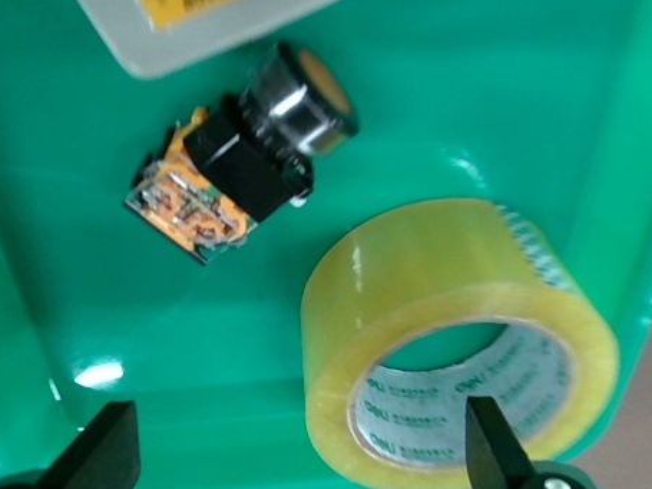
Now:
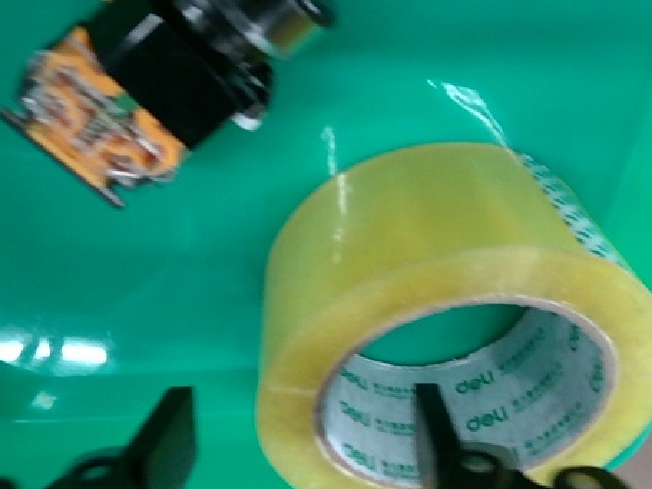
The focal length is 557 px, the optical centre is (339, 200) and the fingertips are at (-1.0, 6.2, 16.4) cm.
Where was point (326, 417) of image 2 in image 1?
[357, 414]
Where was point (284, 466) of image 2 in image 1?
[326, 452]
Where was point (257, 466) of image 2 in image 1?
[299, 459]
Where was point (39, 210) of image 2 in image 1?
[131, 264]
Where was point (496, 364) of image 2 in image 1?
[487, 367]
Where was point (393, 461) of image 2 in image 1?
[408, 446]
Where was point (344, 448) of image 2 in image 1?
[371, 437]
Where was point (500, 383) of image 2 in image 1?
[491, 382]
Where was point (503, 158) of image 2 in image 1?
[483, 210]
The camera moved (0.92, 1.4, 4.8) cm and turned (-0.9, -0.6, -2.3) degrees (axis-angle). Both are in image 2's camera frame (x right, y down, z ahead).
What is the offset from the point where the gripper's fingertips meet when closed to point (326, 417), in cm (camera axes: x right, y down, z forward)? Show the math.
Same point in image 1: (357, 414)
Lens distortion: small
Corrected for the turn = (357, 414) rotated by (0.9, 0.6, 2.3) degrees = (354, 405)
Parallax in x = 354 − 326 = 28 px
Pixels from centre = 354 − 339 = 15 px
Depth = (focal length × move right − pixels from centre × move ahead) / parallax = (557 × 0.92 − 15 × 4.8) / 28 = (512.44 − 72) / 28 = 440.44 / 28 = 15.7 cm
Right of the camera = (x − centre x) × depth / focal length = (326 − 339) × 15.7 / 557 = -0.4 cm
Down from the camera = (y − centre y) × depth / focal length = (417 − 200) × 15.7 / 557 = 6.1 cm
Offset = (right, down, depth) − fingertips = (-0.4, 6.1, 15.7) − (-1.0, 6.2, 16.4) = (0.6, -0.1, -0.7) cm
Between the fingers? yes
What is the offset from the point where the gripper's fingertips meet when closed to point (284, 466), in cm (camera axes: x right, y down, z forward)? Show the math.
Same point in image 1: (326, 452)
Lens distortion: small
Corrected for the turn = (326, 452) rotated by (0.9, 0.6, 2.3) degrees = (322, 441)
Parallax in x = 322 − 284 = 38 px
Pixels from centre = 322 − 339 = -17 px
Depth = (focal length × move right − pixels from centre × move ahead) / parallax = (557 × 0.92 − (-17) × 4.8) / 38 = (512.44 − (-81.6)) / 38 = 594.04 / 38 = 15.6 cm
Right of the camera = (x − centre x) × depth / focal length = (284 − 339) × 15.6 / 557 = -1.5 cm
Down from the camera = (y − centre y) × depth / focal length = (466 − 200) × 15.6 / 557 = 7.4 cm
Offset = (right, down, depth) − fingertips = (-1.5, 7.4, 15.6) − (-1.0, 6.2, 16.4) = (-0.5, 1.2, -0.8) cm
Between the fingers? maybe
